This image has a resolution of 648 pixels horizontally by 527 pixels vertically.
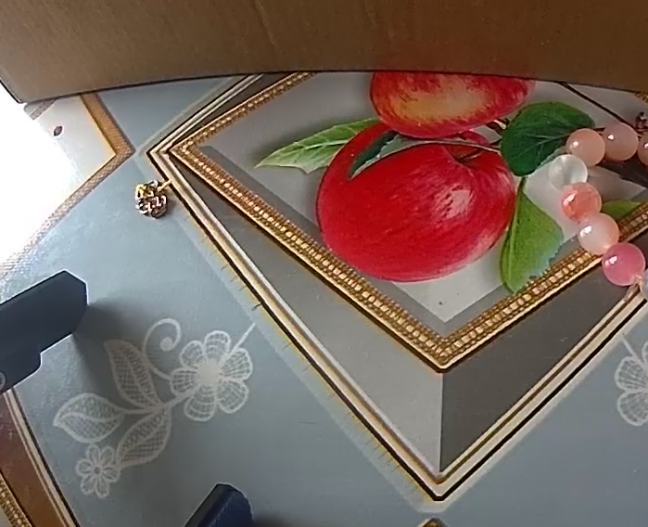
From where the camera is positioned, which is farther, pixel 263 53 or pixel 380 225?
pixel 263 53

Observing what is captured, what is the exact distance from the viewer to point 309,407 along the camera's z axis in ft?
0.40

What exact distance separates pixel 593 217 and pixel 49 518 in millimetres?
155

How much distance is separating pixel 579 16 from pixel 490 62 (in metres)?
0.03

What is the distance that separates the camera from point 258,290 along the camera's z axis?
0.461ft

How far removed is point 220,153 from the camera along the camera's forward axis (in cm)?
16.5

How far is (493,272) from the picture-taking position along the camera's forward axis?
0.419 feet

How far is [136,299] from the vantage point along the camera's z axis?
0.15 m

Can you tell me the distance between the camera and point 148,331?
0.469ft

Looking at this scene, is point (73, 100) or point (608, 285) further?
point (73, 100)

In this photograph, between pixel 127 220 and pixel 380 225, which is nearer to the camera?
pixel 380 225

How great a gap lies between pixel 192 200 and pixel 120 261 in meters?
0.03

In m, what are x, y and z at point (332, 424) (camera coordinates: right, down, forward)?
(0.001, 0.034, 0.120)

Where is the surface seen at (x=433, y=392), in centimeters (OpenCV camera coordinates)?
(2.3, 2.7, 11.8)

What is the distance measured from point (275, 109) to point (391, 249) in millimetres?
62

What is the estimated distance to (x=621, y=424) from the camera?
0.341 feet

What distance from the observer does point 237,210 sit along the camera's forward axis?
15.4 cm

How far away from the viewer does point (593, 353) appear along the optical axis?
11.3cm

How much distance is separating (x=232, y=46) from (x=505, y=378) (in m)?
0.12

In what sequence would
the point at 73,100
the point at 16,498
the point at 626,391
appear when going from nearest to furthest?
the point at 626,391
the point at 16,498
the point at 73,100

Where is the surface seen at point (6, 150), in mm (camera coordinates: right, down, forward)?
(-129, -47, 201)

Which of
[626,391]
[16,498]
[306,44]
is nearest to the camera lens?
[626,391]

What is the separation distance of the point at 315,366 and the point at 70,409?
0.07 meters
